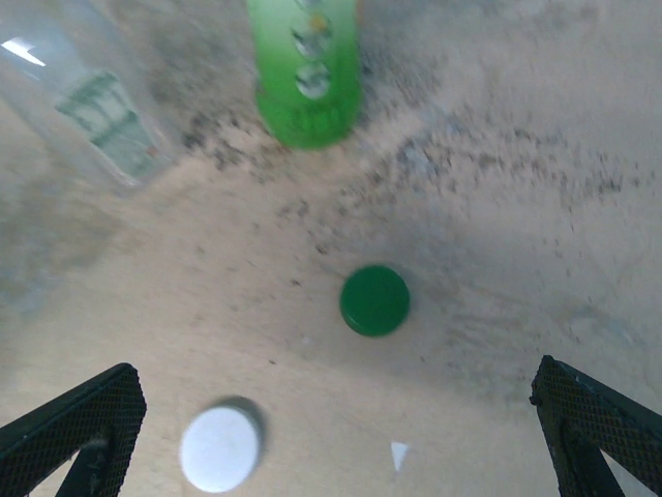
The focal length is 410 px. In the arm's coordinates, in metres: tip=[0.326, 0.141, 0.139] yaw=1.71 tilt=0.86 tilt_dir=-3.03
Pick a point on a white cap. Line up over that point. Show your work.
White cap: at (219, 450)
Going straight down, the gripper lands at: (332, 397)
Error right in the image ≈ -0.056 m
Error up in the image ≈ -0.025 m
Image right, in the arm's axes = (cos(yaw), sin(yaw)) = (cos(1.71), sin(1.71)) = (-0.139, 0.990)
Image up, in the arm's axes = (-sin(yaw), cos(yaw)) = (-0.990, -0.139)
Move = error right · image right + error up · image up = -0.056 · (-0.139, 0.990) + (-0.025) · (-0.990, -0.139) = (0.033, -0.052) m
New position = tip + move = (0.326, 0.141) + (0.033, -0.052) = (0.359, 0.089) m
Distance to move = √(0.033² + (-0.052)²) = 0.062 m
Lined up before the move (within 0.02 m)? 0.062 ≥ 0.02, so no
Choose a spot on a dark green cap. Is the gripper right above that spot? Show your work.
Dark green cap: at (375, 294)
Going straight down, the gripper lands at: (332, 397)
Error right in the image ≈ 0.025 m
Error up in the image ≈ 0.054 m
Image right, in the arm's axes = (cos(yaw), sin(yaw)) = (cos(1.71), sin(1.71)) = (-0.139, 0.990)
Image up, in the arm's axes = (-sin(yaw), cos(yaw)) = (-0.990, -0.139)
Move = error right · image right + error up · image up = 0.025 · (-0.139, 0.990) + 0.054 · (-0.990, -0.139) = (-0.057, 0.017) m
New position = tip + move = (0.326, 0.141) + (-0.057, 0.017) = (0.269, 0.158) m
Distance to move = √((-0.057)² + 0.017²) = 0.059 m
Lined up (within 0.02 m)? 0.059 ≥ 0.02, so no
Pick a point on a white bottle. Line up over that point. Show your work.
White bottle: at (72, 80)
Going straight down, the gripper lands at: (332, 397)
Error right in the image ≈ -0.116 m
Error up in the image ≈ 0.130 m
Image right, in the arm's axes = (cos(yaw), sin(yaw)) = (cos(1.71), sin(1.71)) = (-0.139, 0.990)
Image up, in the arm's axes = (-sin(yaw), cos(yaw)) = (-0.990, -0.139)
Move = error right · image right + error up · image up = -0.116 · (-0.139, 0.990) + 0.130 · (-0.990, -0.139) = (-0.113, -0.133) m
New position = tip + move = (0.326, 0.141) + (-0.113, -0.133) = (0.213, 0.008) m
Distance to move = √((-0.113)² + (-0.133)²) = 0.175 m
Lined up before the move (within 0.02 m)? 0.175 ≥ 0.02, so no
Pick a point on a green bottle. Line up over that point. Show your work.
Green bottle: at (306, 38)
Going straight down, the gripper lands at: (332, 397)
Error right in the image ≈ -0.012 m
Error up in the image ≈ 0.152 m
Image right, in the arm's axes = (cos(yaw), sin(yaw)) = (cos(1.71), sin(1.71)) = (-0.139, 0.990)
Image up, in the arm's axes = (-sin(yaw), cos(yaw)) = (-0.990, -0.139)
Move = error right · image right + error up · image up = -0.012 · (-0.139, 0.990) + 0.152 · (-0.990, -0.139) = (-0.149, -0.033) m
New position = tip + move = (0.326, 0.141) + (-0.149, -0.033) = (0.177, 0.108) m
Distance to move = √((-0.149)² + (-0.033)²) = 0.153 m
Lined up before the move (within 0.02 m)? 0.153 ≥ 0.02, so no
